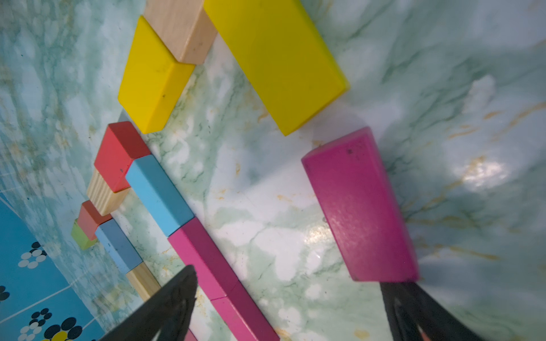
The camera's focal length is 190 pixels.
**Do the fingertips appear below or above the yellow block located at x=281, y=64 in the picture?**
Below

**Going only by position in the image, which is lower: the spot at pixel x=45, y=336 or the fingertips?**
The spot at pixel x=45, y=336

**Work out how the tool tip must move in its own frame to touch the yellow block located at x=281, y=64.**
Left by 0.2 centimeters; up by 8.8 centimeters; forward by 1.7 centimeters

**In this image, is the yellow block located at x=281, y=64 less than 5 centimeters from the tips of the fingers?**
No

